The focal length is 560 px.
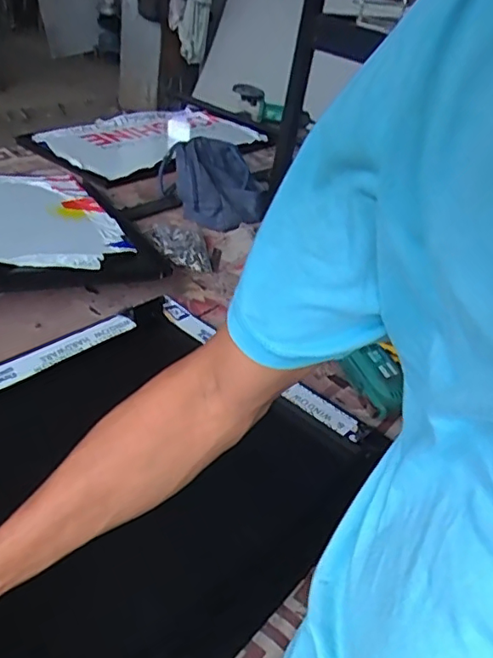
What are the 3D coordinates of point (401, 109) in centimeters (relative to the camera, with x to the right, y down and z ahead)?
(6.8, -9.6, 24.7)

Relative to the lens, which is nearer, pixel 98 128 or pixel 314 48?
pixel 314 48

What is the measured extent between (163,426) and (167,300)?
20.83 inches

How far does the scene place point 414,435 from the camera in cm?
33.5

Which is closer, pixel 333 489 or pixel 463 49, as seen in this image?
pixel 463 49

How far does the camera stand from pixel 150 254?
953 millimetres

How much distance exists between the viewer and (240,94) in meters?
1.859

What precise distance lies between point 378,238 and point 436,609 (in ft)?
0.578

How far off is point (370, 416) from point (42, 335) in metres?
0.493

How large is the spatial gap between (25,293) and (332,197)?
0.654 metres

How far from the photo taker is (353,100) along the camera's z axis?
0.904 ft

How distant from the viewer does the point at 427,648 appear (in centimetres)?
25.3

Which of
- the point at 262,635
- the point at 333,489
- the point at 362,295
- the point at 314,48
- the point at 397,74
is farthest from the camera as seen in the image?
the point at 314,48

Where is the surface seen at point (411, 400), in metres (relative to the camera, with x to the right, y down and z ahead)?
(0.103, 0.045, 0.349)

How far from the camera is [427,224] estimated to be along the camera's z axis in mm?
240

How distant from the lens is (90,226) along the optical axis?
100.6 cm

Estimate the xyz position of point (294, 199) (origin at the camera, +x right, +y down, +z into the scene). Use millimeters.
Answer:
(27, -74, 321)

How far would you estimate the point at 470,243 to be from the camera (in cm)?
21.9

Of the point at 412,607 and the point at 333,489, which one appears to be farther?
the point at 333,489

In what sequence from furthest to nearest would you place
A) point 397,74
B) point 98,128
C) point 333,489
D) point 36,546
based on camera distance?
1. point 98,128
2. point 333,489
3. point 36,546
4. point 397,74

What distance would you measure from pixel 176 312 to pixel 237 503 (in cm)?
36.3

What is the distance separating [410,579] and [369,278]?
0.157m

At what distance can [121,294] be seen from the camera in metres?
0.931
